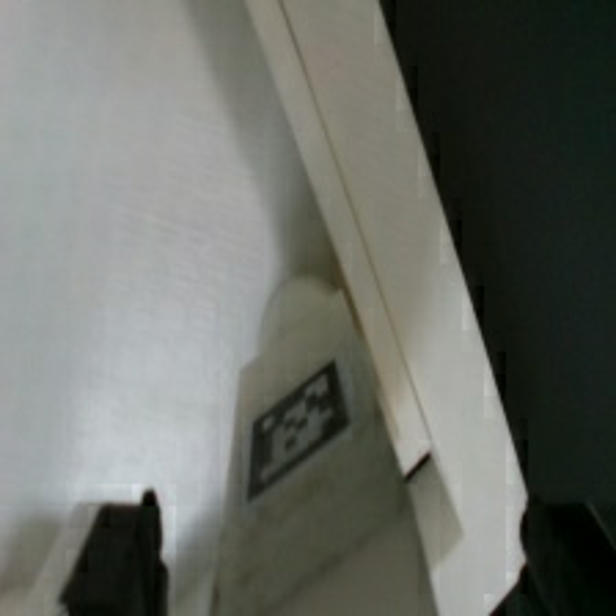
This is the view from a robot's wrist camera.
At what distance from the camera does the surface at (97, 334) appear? 14.0 cm
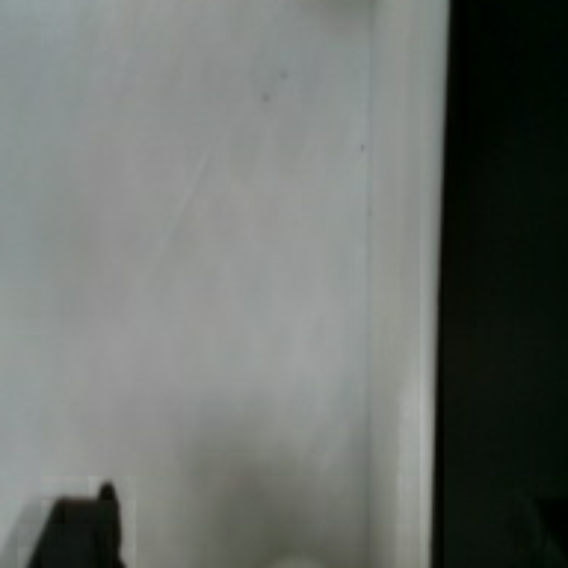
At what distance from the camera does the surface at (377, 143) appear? 10.7 cm
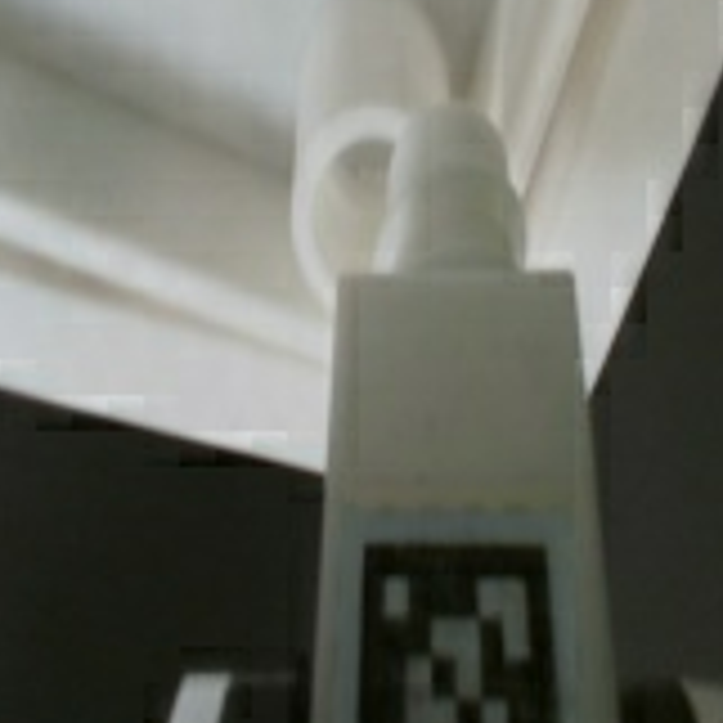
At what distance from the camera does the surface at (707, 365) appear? 19.2 cm
